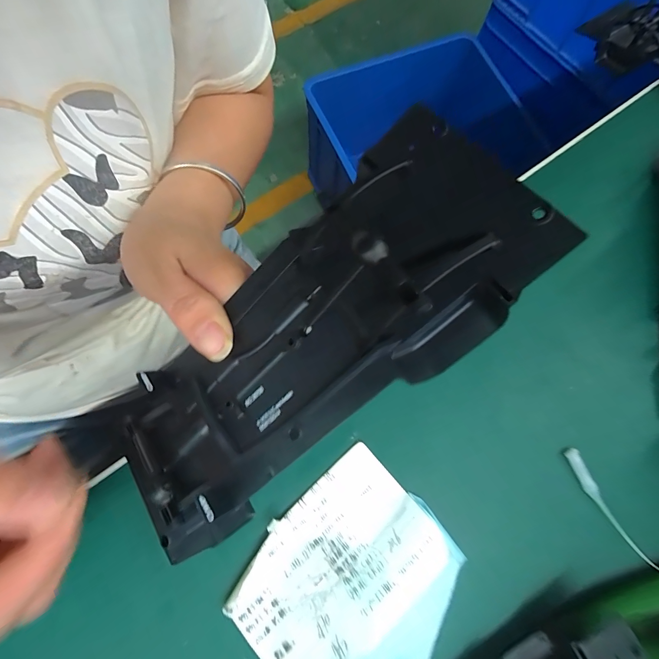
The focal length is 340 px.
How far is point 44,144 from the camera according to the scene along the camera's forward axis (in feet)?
0.517

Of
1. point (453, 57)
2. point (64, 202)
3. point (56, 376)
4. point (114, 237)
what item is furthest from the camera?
point (453, 57)

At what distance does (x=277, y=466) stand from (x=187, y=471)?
0.045 meters

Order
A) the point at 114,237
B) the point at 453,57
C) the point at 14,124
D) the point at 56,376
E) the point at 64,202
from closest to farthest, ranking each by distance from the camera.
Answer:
1. the point at 14,124
2. the point at 64,202
3. the point at 114,237
4. the point at 56,376
5. the point at 453,57

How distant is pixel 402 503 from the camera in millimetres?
174

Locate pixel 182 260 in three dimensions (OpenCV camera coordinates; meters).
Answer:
(-0.062, -0.029, 0.143)

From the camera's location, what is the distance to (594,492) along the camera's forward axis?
180 millimetres

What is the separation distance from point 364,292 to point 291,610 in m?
0.157

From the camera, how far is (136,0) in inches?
6.09

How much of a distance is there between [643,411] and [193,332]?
0.244 m

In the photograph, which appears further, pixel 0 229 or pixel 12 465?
pixel 0 229

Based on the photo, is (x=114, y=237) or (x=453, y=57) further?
(x=453, y=57)

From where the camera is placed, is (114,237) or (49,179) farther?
(114,237)

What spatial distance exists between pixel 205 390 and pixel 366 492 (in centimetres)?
9.8

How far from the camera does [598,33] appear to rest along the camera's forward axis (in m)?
0.281

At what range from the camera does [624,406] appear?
19.5 cm

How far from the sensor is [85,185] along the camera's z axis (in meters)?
0.174

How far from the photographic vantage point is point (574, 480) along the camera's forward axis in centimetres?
18.5

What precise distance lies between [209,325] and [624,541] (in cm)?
22.9

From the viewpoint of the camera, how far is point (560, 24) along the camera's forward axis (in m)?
0.736

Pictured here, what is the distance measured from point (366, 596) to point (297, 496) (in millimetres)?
54

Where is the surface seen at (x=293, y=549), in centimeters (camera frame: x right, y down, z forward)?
(-1.8, 10.8, 16.7)

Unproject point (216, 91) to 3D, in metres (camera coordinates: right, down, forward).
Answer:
(-0.081, -0.170, 0.243)
